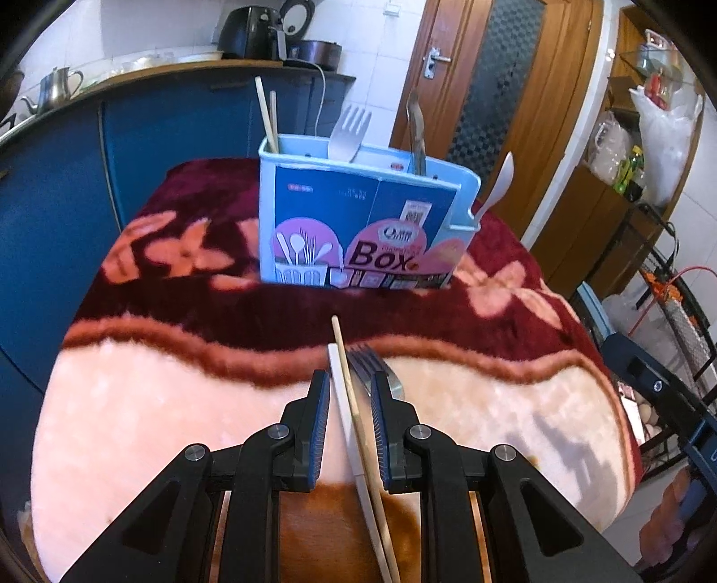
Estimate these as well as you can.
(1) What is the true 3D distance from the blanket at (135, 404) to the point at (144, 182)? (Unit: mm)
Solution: Roughly 548 mm.
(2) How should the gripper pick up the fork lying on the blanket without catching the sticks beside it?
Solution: Grip only the fork, gently
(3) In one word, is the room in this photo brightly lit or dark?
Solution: Bright
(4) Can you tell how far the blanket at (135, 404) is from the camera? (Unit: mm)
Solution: The blanket at (135, 404) sits about 132 mm away.
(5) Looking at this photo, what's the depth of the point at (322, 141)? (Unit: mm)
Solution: Roughly 199 mm.
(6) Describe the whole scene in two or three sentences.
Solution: A black two-jawed gripper reaches over a surface covered with a plush maroon and cream blanket, where a fork and two thin sticks lie. Behind them stands a blue box holding utensils. The background shows blue cabinets with a counter, a wooden door with a dark patterned panel, and cluttered shelves, and a hand is visible at the right edge.
